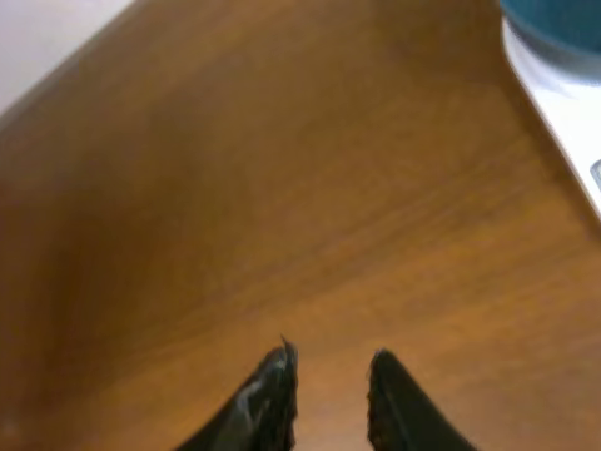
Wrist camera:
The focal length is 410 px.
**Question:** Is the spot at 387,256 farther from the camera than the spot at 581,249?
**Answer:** yes

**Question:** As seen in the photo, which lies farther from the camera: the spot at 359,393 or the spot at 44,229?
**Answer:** the spot at 44,229

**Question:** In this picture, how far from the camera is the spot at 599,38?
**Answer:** 9.1 in

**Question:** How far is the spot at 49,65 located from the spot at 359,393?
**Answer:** 23.1 in

